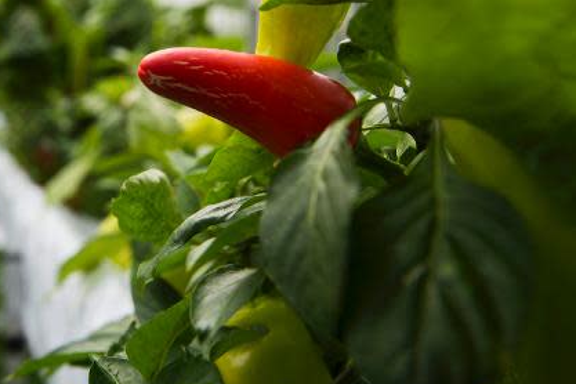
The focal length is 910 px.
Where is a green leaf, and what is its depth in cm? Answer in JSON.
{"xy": [437, 285], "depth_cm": 28.8}
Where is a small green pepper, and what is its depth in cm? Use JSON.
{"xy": [300, 20], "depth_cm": 37.1}
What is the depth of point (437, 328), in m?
0.281
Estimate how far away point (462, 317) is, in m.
0.282
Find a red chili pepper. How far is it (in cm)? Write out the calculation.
Location: (250, 94)
Edges: (142, 64), (355, 127)
Size in the image = sqrt((355 - 142)**2 + (127 - 64)**2) = 222 px
Actual size ~ 8.5 cm
Distance = focal length * actual size / size in the image = 910 * 8.5 / 222 = 34.8 cm
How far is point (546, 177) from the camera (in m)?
0.304
